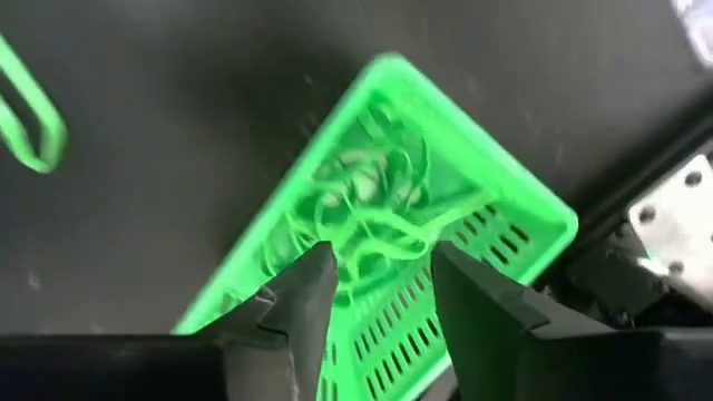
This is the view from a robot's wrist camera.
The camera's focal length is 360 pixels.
- the bright green basket at <468, 191> depth beyond the point at <228, 280>: 0.058 metres.
- depth at the point at <133, 260>: 0.181 metres.
- the point at <566, 121> depth from viewpoint: 0.192 metres.
- distance between the point at <635, 182> and the bright green basket at <468, 191>: 0.101 metres.
